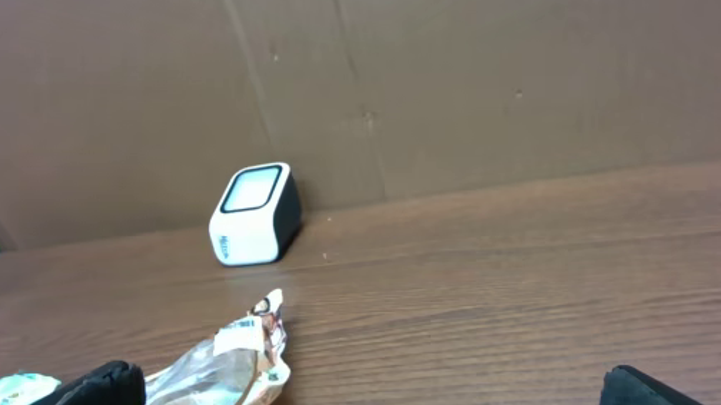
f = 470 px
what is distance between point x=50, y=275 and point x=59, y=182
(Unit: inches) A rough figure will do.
7 inches

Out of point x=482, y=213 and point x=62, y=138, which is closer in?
Point x=482, y=213

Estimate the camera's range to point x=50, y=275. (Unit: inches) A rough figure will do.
29 inches

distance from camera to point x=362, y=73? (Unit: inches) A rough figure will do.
24 inches

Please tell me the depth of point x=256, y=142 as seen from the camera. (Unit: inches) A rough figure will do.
27 inches

